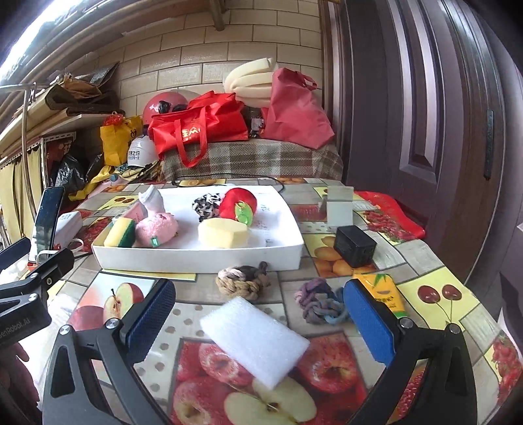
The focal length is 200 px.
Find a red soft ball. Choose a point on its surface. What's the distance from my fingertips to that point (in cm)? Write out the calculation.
Where the fingertips would meet: at (260, 277), depth ≈ 12.9 cm
Red soft ball: at (237, 195), depth ≈ 33.9 cm
Forward = object depth - fingertip depth = 33.9 - 12.9 = 21.0 cm
Right of the fingertips ≈ -3.8 cm
Down from the fingertips ≈ -8.0 cm
Distance = √(forward² + right² + down²) = √(21.0² + (-3.8)² + (-8.0)²) = 22.8 cm
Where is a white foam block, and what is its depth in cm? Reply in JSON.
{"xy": [264, 346], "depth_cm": 14.0}
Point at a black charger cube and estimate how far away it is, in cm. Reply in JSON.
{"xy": [355, 245], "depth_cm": 25.3}
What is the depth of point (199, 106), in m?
0.670
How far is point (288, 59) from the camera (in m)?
0.834
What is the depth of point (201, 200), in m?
0.379
